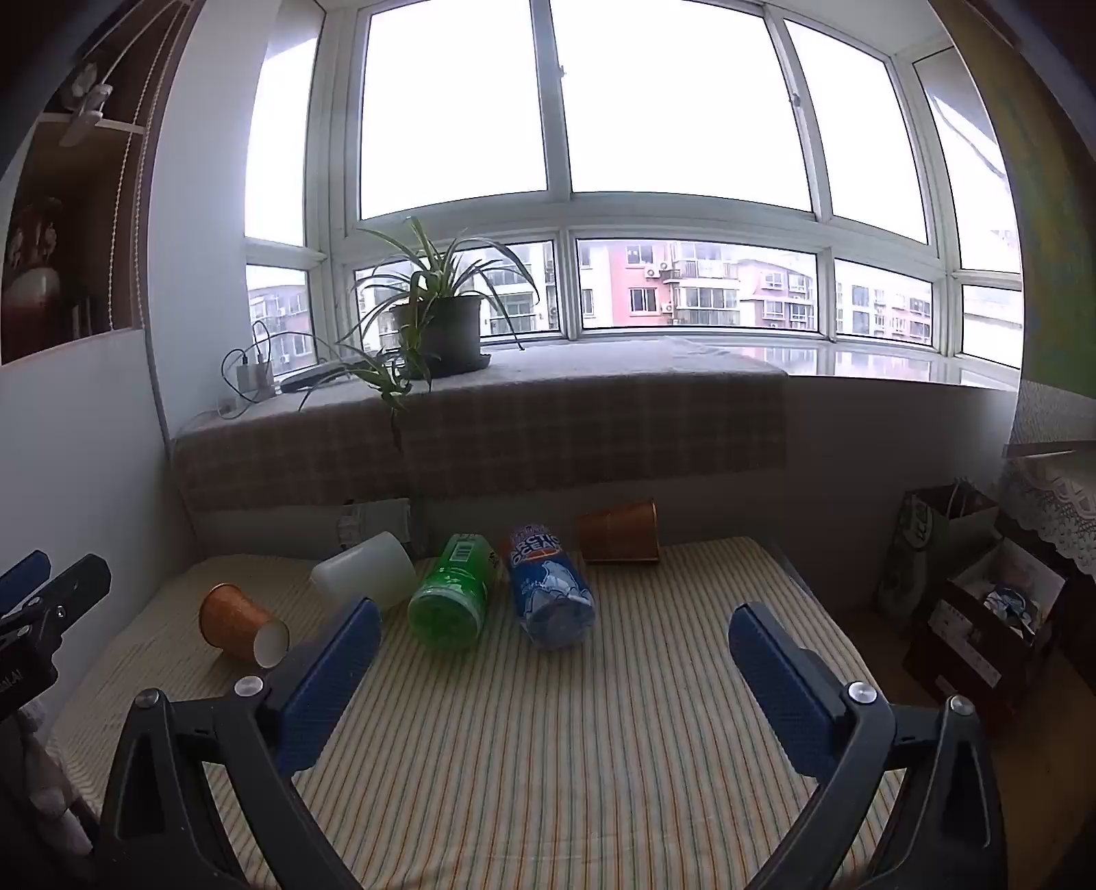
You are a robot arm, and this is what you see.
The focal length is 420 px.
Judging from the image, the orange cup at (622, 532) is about 87mm long.
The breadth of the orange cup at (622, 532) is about 60mm.
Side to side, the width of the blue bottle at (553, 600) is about 61mm.
